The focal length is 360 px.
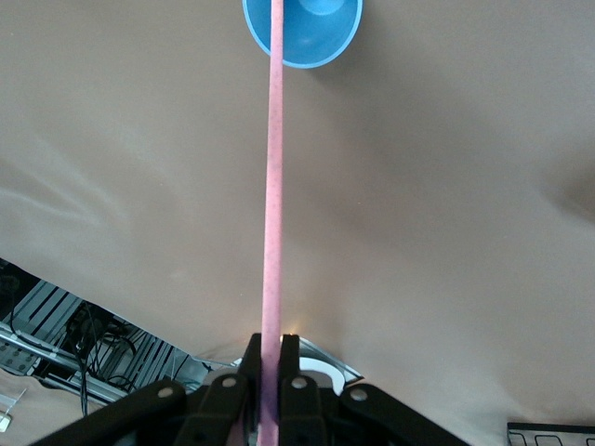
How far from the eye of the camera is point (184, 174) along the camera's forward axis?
1.545ft

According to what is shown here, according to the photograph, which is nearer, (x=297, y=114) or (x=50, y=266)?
(x=297, y=114)

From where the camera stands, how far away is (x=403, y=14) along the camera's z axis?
1.027 feet

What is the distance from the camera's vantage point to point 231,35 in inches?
13.76

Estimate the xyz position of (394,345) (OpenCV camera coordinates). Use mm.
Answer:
(168, 214, 635)

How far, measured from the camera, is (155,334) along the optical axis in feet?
2.506

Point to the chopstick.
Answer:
(271, 195)

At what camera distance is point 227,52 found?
361 mm

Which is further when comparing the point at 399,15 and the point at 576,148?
the point at 576,148

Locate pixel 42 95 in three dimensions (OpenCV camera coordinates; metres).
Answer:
(-0.311, -0.156, 0.430)

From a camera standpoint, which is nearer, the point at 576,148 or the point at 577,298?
the point at 576,148

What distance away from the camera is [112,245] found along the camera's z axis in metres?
0.592

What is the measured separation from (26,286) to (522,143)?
1.544 metres

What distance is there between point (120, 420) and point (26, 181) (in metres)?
0.573

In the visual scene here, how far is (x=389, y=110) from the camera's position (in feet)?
1.213

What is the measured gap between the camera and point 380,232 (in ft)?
1.562

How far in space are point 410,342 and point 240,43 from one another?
0.531 m

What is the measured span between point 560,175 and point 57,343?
1.465 metres
